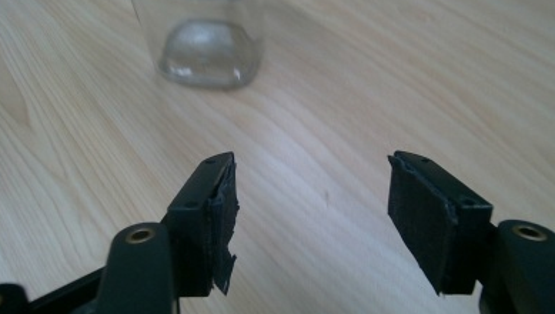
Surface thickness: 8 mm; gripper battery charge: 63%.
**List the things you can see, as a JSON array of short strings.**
["clear container", "wood-grain surface", "two black gripper fingers"]

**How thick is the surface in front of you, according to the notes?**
8 mm

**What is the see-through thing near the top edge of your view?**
It is a clear container, such as a glass or jar, only partly in view.

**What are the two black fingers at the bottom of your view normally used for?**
They are used to grip and hold objects by closing on them from both sides.

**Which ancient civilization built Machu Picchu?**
Machu Picchu was built by the Inca in the 15th century.

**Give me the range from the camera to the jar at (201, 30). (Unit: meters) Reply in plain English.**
The depth of the jar at (201, 30) is 0.214 m.

